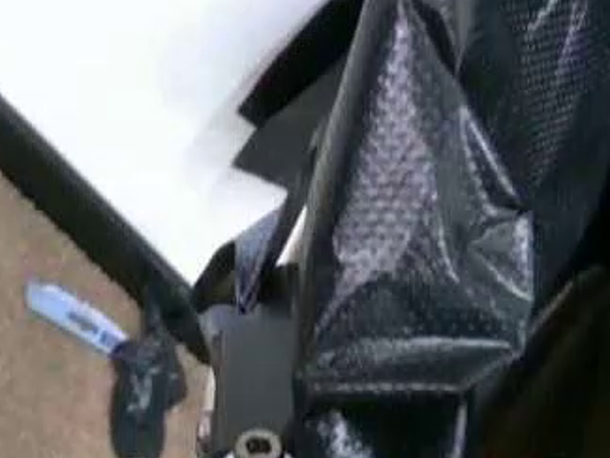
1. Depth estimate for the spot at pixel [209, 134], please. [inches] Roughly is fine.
18 in
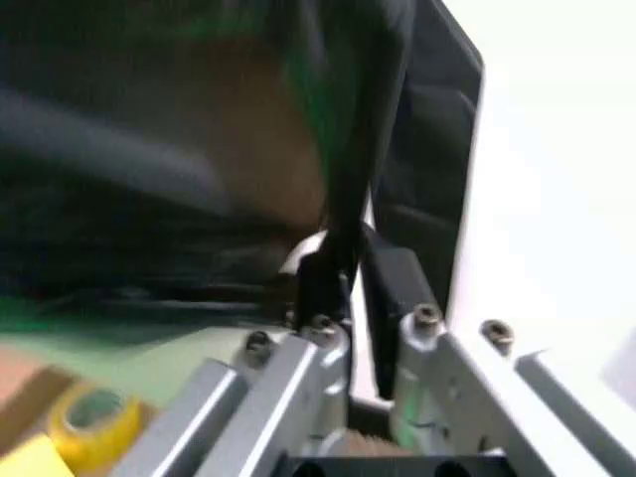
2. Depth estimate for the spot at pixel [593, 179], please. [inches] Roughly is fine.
16 in
